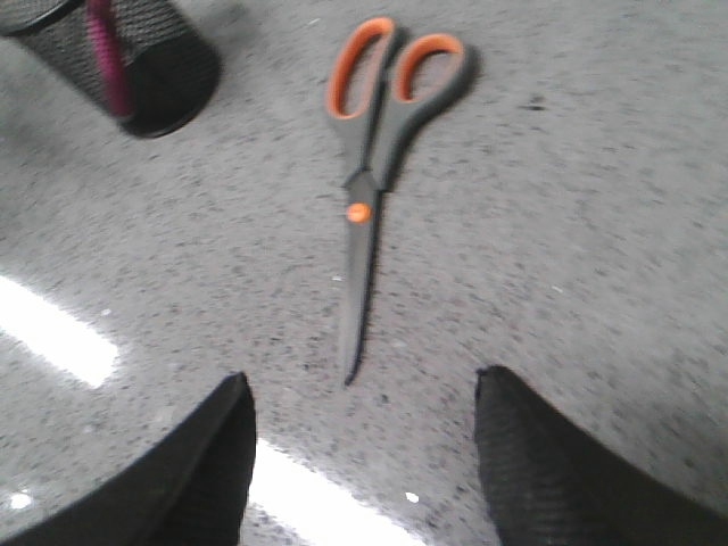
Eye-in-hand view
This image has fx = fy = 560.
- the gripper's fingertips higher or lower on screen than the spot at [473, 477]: Higher
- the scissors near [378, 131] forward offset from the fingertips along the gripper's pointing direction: 193 millimetres
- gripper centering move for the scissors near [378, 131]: Right 7 millimetres, up 33 millimetres
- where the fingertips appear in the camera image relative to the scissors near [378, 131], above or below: Below
